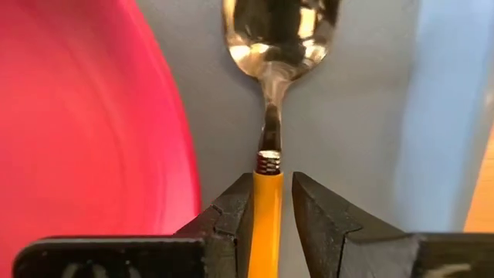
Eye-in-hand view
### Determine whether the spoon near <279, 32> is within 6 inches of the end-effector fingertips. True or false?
true

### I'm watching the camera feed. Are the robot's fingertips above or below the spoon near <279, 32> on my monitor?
below

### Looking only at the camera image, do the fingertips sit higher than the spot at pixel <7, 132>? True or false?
false

